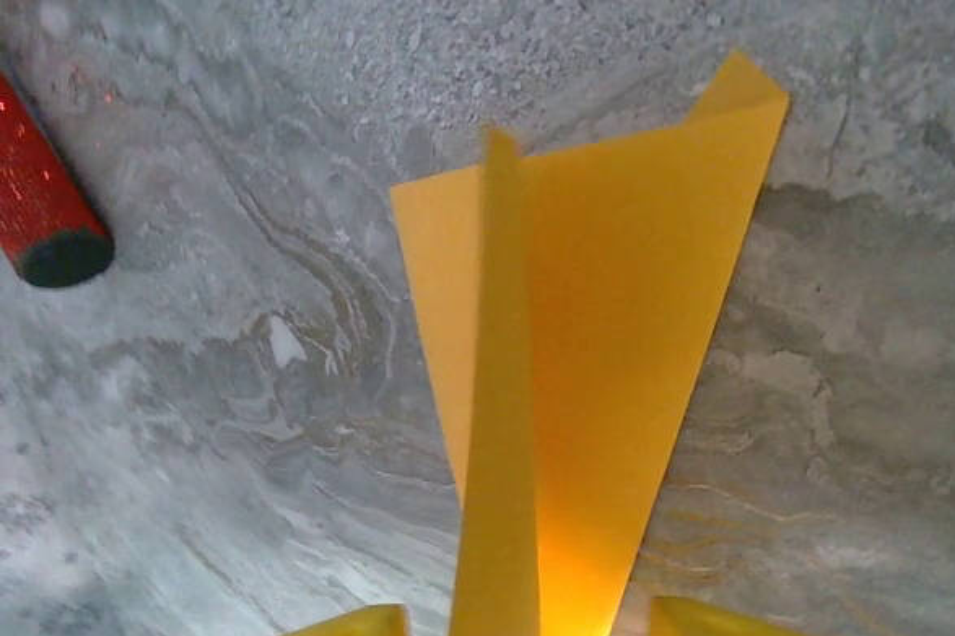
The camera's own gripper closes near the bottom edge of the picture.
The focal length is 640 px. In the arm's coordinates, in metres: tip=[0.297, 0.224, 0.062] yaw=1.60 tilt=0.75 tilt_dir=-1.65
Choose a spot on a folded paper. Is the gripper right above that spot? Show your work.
Folded paper: pixel (619, 326)
Going straight down, the gripper lands at: (690, 505)
Offset right in the picture ≈ -0.014 m
Offset up in the picture ≈ 0.035 m
Picture right, in the arm's axes = (cos(yaw), sin(yaw)) = (cos(1.60), sin(1.60)) = (-0.029, 1.000)
Picture up, in the arm's axes = (-sin(yaw), cos(yaw)) = (-1.000, -0.029)
Move = offset right × picture right + offset up × picture up = -0.014 × (-0.029, 1.000) + 0.035 × (-1.000, -0.029) = (-0.035, -0.015) m
Target = tip + move = (0.297, 0.224) + (-0.035, -0.015) = (0.262, 0.209) m
Distance to move = √((-0.035)² + (-0.015)²) = 0.038 m
Lined up (within 0.02 m)? 0.038 ≥ 0.02, so no
